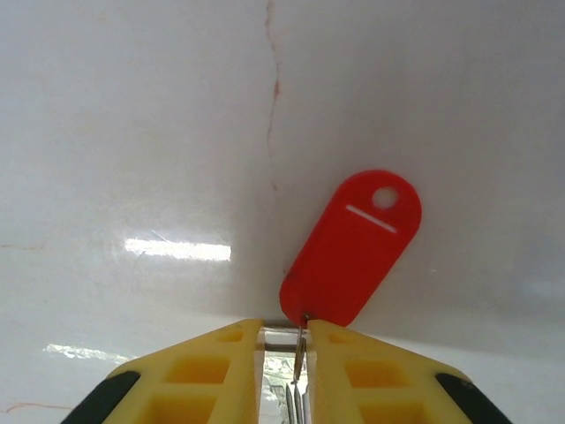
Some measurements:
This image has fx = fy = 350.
Give me the depth of point [323, 189].
(A) 4.6 centimetres
(B) 8.4 centimetres
(B)
Give me the depth of the key at [353, 248].
(A) 4.2 centimetres
(B) 8.6 centimetres
(C) 1.0 centimetres
(D) 2.0 centimetres
(B)
Give me the depth of point [453, 100].
(A) 37.2 centimetres
(B) 7.3 centimetres
(C) 21.6 centimetres
(D) 12.6 centimetres
(B)
Give me the depth of point [86, 146].
(A) 9.0 centimetres
(B) 4.5 centimetres
(A)
Give me the depth of point [331, 99].
(A) 1.8 centimetres
(B) 7.7 centimetres
(C) 2.9 centimetres
(D) 4.7 centimetres
(B)
Give me the depth of point [296, 225].
(A) 8.9 centimetres
(B) 4.3 centimetres
(A)
Let me know the depth of point [136, 116].
(A) 2.7 centimetres
(B) 4.8 centimetres
(C) 8.5 centimetres
(C)
